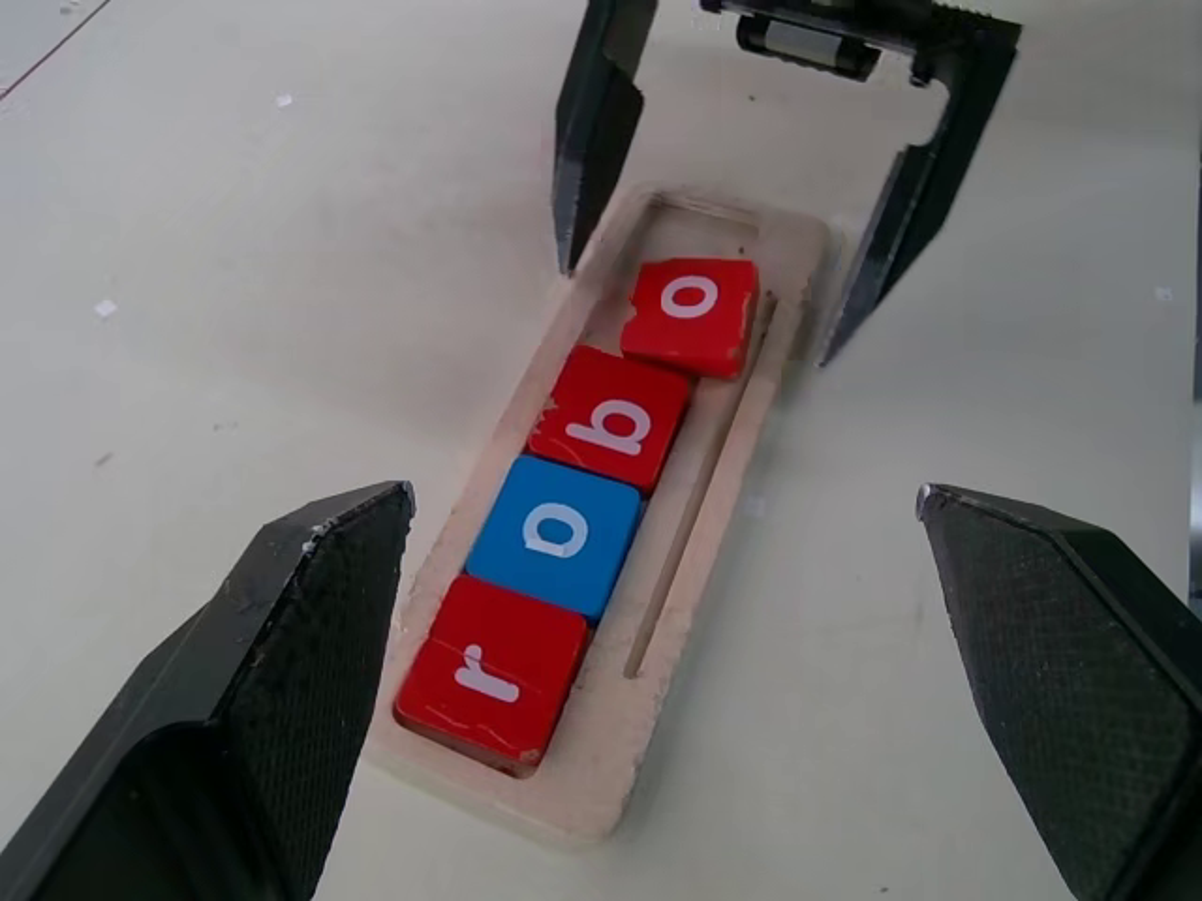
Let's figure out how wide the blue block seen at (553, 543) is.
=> The blue block seen at (553, 543) is approximately 0.031 m in width.
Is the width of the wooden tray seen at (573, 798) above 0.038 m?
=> yes
